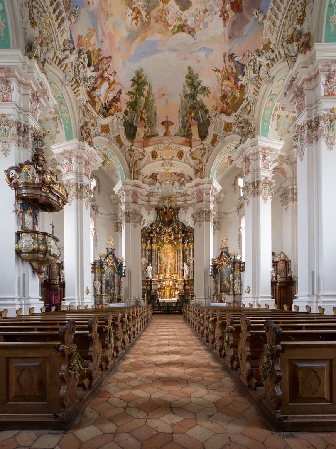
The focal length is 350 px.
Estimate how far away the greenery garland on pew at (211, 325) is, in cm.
829.3
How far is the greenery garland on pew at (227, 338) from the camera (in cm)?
591.0
